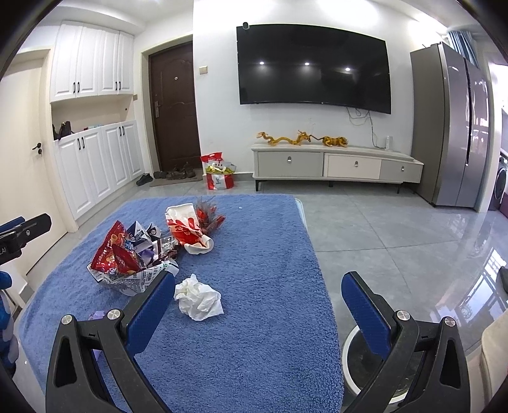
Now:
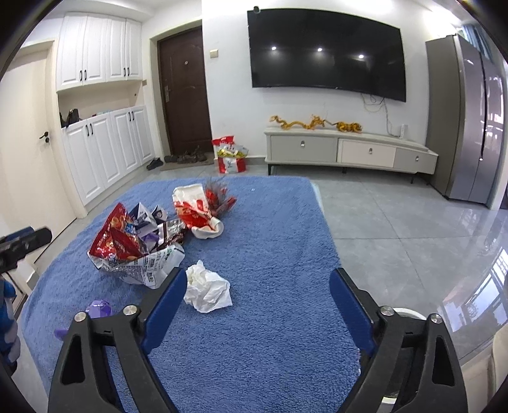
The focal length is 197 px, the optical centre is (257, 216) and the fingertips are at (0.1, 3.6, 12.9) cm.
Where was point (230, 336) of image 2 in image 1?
[222, 340]
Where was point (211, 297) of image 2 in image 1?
[204, 307]
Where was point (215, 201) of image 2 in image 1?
[205, 220]
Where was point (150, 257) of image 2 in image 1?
[147, 271]
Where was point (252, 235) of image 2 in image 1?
[240, 250]
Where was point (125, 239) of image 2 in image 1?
[124, 254]
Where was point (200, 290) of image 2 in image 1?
[194, 300]
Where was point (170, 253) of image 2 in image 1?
[166, 268]
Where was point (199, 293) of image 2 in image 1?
[193, 303]
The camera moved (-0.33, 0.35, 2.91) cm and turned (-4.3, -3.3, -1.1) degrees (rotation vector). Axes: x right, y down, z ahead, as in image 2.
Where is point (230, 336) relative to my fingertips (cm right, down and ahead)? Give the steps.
In image 1: (222, 340)
Lens distortion: too large to triangulate
Depth ≈ 17.9 cm
Right of the camera ≈ -2.9 cm
Down from the camera ≈ 12.7 cm
From the fingertips = (right, down, depth) - fingertips = (-2.9, 12.7, 17.9) - (0.1, 3.6, 12.9) = (-3.0, 9.1, 5.0) cm
Between the fingers? no
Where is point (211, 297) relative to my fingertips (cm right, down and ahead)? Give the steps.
In image 1: (204, 307)
Lens distortion: too large to triangulate
Depth ≈ 20.8 cm
Right of the camera ≈ -5.3 cm
Down from the camera ≈ 9.4 cm
From the fingertips = (right, down, depth) - fingertips = (-5.3, 9.4, 20.8) - (0.1, 3.6, 12.9) = (-5.4, 5.8, 7.9) cm
Between the fingers? no
